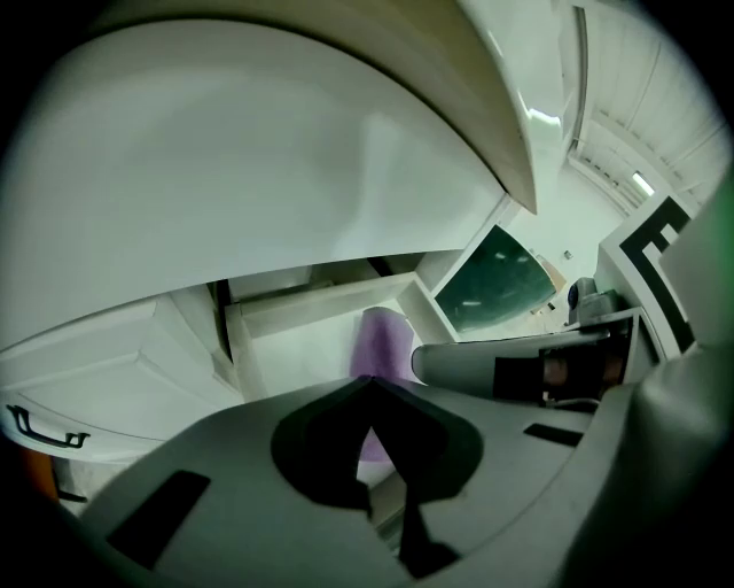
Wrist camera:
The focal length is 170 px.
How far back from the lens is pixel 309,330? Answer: 20.5 centimetres.
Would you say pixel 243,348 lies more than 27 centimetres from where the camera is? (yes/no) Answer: No.
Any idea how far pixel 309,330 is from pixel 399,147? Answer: 20.0 centimetres.
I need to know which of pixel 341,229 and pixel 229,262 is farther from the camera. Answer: Pixel 341,229.
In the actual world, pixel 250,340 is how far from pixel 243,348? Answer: 4.0 centimetres.
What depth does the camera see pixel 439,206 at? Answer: 11.1 centimetres.
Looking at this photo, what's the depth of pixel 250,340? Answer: 15.3 centimetres.
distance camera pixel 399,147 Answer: 6.0 centimetres.
